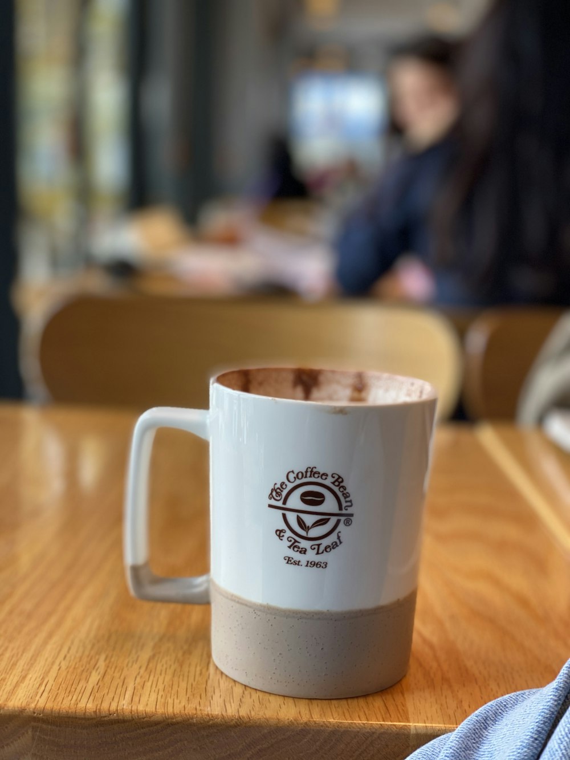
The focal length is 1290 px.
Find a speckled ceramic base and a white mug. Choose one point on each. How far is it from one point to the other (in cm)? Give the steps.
Speckled ceramic base: pixel (311, 646), depth ~ 48.4 cm
White mug: pixel (302, 525), depth ~ 47.9 cm
Difference in the image plane ~ 4.6 cm
Depth difference = 48.4 - 47.9 = 0.5 cm
Straight-line distance = sqrt(difference in the image plane**2 + depth difference**2) = sqrt(4.6**2 + 0.5**2) = 4.6 cm
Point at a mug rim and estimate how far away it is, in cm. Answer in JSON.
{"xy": [328, 403], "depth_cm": 49.2}
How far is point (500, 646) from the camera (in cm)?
54.6
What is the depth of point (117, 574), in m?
0.60
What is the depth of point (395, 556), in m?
0.49
